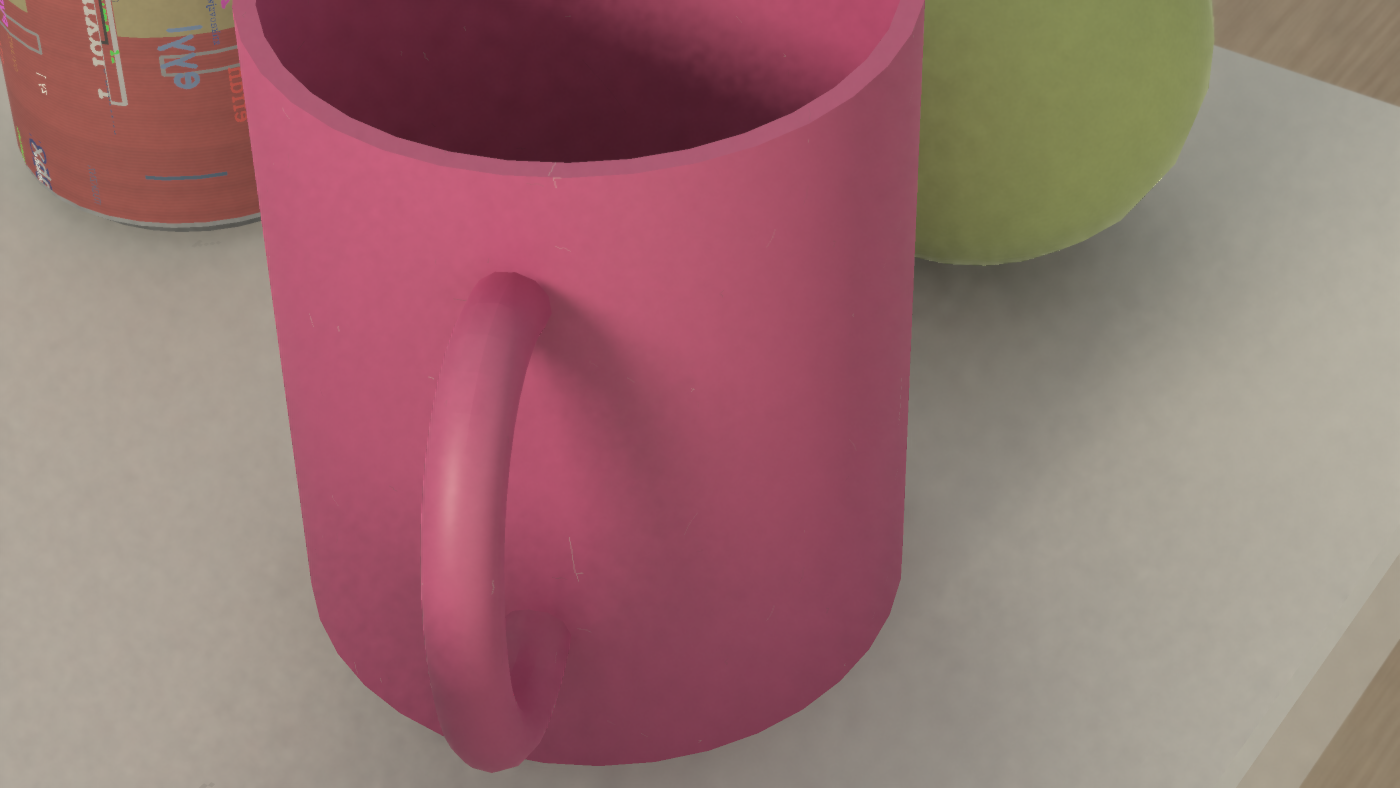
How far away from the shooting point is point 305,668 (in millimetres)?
439

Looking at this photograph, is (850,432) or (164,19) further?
(164,19)

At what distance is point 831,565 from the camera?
41.8cm

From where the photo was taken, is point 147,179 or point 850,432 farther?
point 147,179

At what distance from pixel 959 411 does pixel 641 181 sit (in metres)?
0.134

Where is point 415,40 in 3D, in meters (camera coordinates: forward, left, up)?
(0.437, 0.041, 0.051)

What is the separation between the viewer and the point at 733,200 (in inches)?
14.34

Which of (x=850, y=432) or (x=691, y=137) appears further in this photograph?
(x=691, y=137)

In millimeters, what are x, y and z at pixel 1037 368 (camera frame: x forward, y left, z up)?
(487, -55, 4)

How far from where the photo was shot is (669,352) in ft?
1.234

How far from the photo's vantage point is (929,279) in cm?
50.5

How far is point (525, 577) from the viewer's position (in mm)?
400

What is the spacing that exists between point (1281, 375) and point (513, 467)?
0.503 feet

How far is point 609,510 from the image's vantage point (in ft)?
1.285

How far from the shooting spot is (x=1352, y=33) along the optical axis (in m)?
1.824

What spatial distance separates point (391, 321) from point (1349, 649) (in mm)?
161

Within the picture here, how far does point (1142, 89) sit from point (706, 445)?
0.119 m
